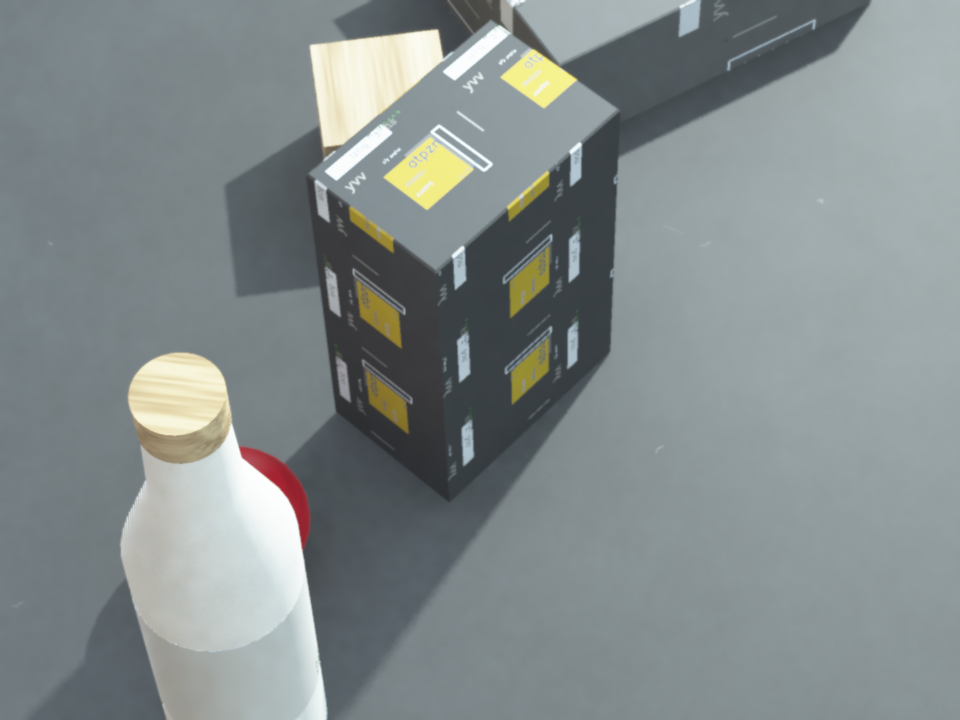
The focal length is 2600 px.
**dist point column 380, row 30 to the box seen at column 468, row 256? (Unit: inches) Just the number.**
11.2

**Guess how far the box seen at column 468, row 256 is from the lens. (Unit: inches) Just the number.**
36.2

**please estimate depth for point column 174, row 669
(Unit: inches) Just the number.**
35.5

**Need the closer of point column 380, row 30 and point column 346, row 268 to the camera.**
point column 346, row 268

